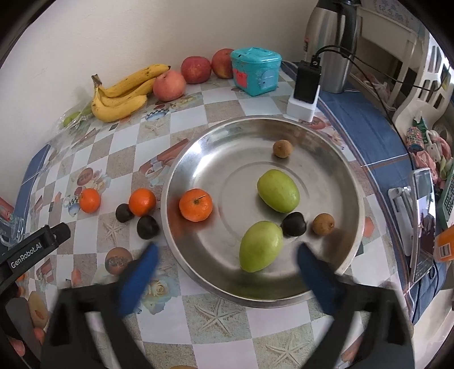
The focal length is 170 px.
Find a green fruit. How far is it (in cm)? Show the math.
Location: (262, 242)
Edge pixels: (242, 237), (276, 257)
Span in the image = sqrt((276 - 242)^2 + (257 - 237)^2) = 39 px
Real span: about 3.7 cm
Distance from the camera = focal length * real span / span in the image = 170 * 3.7 / 39 = 16.1 cm
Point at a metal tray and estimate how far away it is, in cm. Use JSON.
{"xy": [226, 162], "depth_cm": 23.4}
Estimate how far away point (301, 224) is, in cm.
16.9
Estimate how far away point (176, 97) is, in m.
0.316
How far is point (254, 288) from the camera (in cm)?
15.0
